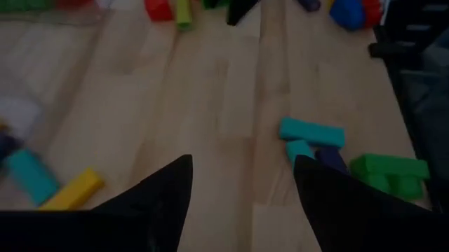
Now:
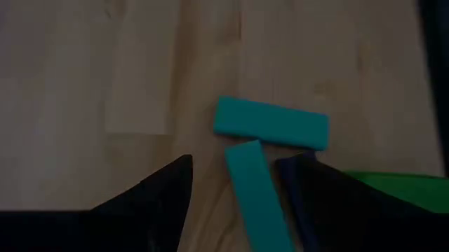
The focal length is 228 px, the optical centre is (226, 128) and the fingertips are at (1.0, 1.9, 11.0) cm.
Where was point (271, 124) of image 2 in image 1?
[311, 132]
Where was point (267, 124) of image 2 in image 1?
[309, 132]
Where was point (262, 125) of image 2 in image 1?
[306, 132]
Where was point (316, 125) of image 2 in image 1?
[337, 135]
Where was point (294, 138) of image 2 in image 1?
[325, 139]
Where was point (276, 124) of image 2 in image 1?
[314, 132]
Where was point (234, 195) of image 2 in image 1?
[292, 170]
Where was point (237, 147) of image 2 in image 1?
[293, 143]
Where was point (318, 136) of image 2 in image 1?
[338, 140]
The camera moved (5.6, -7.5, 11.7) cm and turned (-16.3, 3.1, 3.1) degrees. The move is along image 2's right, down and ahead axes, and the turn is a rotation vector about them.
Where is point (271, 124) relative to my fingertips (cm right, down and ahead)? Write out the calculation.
Match in image 1: (311, 132)
Lens distortion: small
With the camera's turn undone = (311, 132) rotated by (16.3, -3.1, -3.1) degrees = (298, 62)
Parallax in y = 62 - 124 = -62 px
Pixels from centre = 62 - 128 = -66 px
Depth = (focal length × move down - pixels from centre × move ahead) / parallax = (228 × (-7.5) - (-66) × 11.7) / (-62) = (-1710 - (-772.2)) / (-62) = -937.8 / (-62) = 15.1 cm
Right of the camera = (x - centre x) × depth / focal length = (271 - 226) × 15.1 / 228 = 3.0 cm
Down from the camera = (y - centre y) × depth / focal length = (124 - 128) × 15.1 / 228 = -0.3 cm
From the fingertips = (right, down, depth) - fingertips = (3.0, -0.3, 15.1) - (1.0, 1.9, 11.0) = (2.0, -2.2, 4.1) cm
Between the fingers? no
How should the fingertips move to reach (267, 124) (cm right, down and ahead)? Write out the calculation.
Match in image 1: (309, 132)
Lens distortion: small
With the camera's turn undone = (309, 132) rotated by (16.3, -3.1, -3.1) degrees = (296, 62)
Parallax in y = 62 - 124 = -62 px
Pixels from centre = 62 - 128 = -66 px
Depth = (focal length × move down - pixels from centre × move ahead) / parallax = (228 × (-7.5) - (-66) × 11.7) / (-62) = (-1710 - (-772.2)) / (-62) = -937.8 / (-62) = 15.1 cm
Right of the camera = (x - centre x) × depth / focal length = (267 - 226) × 15.1 / 228 = 2.7 cm
Down from the camera = (y - centre y) × depth / focal length = (124 - 128) × 15.1 / 228 = -0.3 cm
From the fingertips = (right, down, depth) - fingertips = (2.7, -0.3, 15.1) - (1.0, 1.9, 11.0) = (1.7, -2.2, 4.1) cm
Between the fingers? no
